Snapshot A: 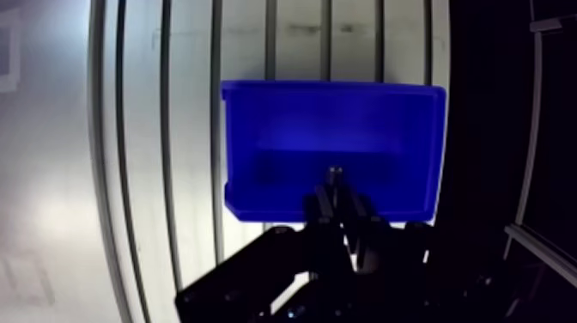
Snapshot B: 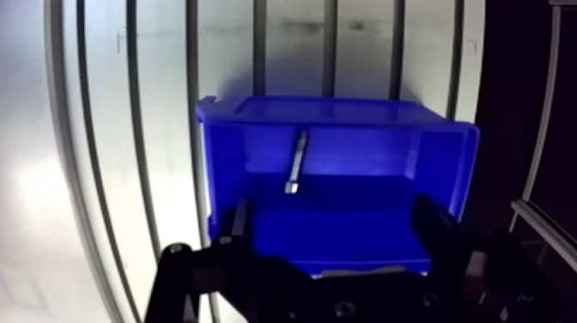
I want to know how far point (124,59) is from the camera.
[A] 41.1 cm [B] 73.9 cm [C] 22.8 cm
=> C
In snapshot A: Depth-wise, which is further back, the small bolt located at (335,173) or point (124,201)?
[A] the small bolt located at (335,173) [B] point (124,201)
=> B
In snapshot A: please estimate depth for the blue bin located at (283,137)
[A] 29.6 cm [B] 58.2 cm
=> A
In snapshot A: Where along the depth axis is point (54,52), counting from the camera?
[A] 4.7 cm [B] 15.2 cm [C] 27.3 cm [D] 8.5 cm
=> C
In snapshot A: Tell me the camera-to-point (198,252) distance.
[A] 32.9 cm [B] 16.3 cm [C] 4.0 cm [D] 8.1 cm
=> A
